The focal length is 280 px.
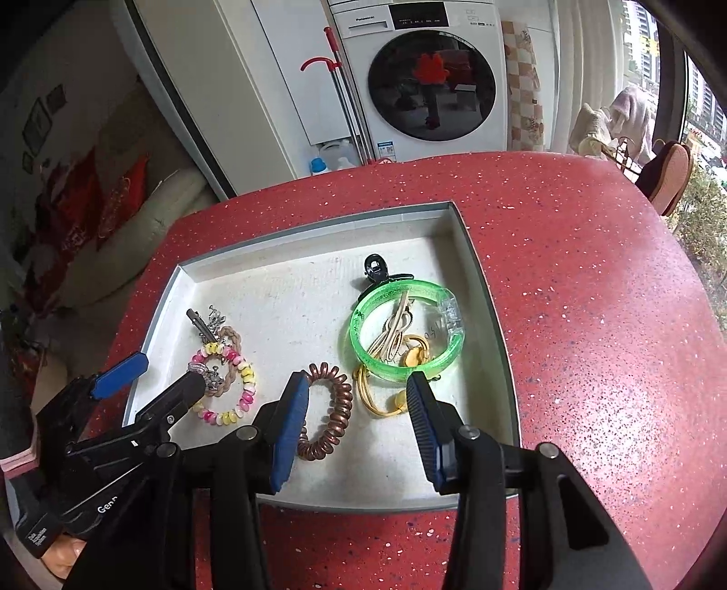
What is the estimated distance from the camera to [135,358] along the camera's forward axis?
17.2cm

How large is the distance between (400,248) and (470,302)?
8.1cm

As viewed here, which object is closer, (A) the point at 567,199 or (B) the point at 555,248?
(B) the point at 555,248

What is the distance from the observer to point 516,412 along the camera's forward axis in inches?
4.47

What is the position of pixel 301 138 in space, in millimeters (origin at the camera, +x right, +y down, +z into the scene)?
(-231, -732, 1013)

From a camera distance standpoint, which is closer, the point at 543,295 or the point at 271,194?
the point at 543,295

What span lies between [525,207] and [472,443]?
25.8 cm

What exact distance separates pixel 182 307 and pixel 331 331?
0.609 ft

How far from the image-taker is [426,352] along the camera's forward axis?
167 mm

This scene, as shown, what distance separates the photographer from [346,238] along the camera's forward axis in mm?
242

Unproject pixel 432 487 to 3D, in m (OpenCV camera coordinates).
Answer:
(0.044, 0.101, 0.132)

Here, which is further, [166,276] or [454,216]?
[166,276]

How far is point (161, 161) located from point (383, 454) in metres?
1.45

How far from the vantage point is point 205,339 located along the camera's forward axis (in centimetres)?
23.2

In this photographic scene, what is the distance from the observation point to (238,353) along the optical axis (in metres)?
0.21

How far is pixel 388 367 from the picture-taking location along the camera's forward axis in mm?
160

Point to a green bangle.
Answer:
[405, 336]

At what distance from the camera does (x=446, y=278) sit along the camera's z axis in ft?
0.68

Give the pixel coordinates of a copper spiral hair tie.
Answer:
[332,418]
